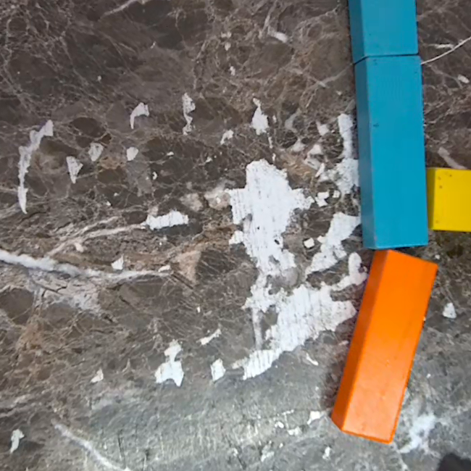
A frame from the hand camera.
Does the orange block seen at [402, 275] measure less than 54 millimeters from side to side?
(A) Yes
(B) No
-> A
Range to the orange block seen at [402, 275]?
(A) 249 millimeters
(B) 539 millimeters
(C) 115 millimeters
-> A
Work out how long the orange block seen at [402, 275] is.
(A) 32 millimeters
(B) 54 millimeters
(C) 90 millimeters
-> C
